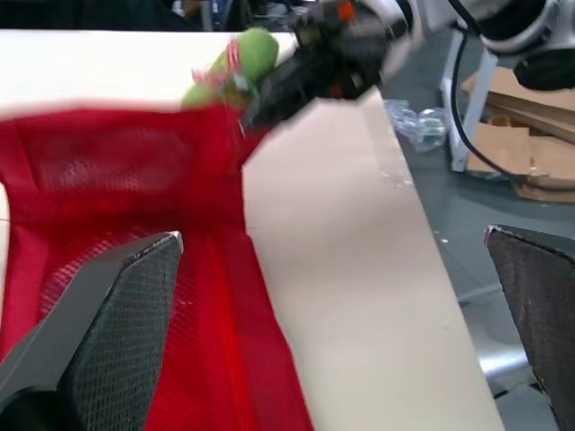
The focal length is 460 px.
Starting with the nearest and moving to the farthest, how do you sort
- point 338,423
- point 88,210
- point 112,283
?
point 112,283
point 338,423
point 88,210

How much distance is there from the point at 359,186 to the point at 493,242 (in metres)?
0.310

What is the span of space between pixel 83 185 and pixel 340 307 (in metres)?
0.199

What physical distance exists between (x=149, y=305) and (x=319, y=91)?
24.3cm

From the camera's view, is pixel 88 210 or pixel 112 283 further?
pixel 88 210

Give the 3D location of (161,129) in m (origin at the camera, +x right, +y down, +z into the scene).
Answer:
(-0.084, -0.057, 0.301)

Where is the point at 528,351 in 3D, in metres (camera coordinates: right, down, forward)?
(0.046, 0.026, 0.087)

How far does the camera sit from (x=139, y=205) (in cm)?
34.1

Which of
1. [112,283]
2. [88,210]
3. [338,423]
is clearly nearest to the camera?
[112,283]

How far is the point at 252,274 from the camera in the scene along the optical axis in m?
0.322

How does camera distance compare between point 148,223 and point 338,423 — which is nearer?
point 338,423

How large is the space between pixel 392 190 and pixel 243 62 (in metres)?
0.185

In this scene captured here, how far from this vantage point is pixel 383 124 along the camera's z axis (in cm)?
48.9

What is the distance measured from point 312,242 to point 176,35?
0.484 meters

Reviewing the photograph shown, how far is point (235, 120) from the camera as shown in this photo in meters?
0.304

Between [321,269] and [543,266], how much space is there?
25.7 cm

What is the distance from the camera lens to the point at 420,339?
0.299 m

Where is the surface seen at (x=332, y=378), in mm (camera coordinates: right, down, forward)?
(27, 98, 275)

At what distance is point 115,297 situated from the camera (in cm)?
7.0

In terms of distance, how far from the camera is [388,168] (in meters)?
0.432

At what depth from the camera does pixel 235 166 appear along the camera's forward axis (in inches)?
12.95

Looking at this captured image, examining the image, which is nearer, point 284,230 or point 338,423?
point 338,423

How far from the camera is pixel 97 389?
6.3 cm
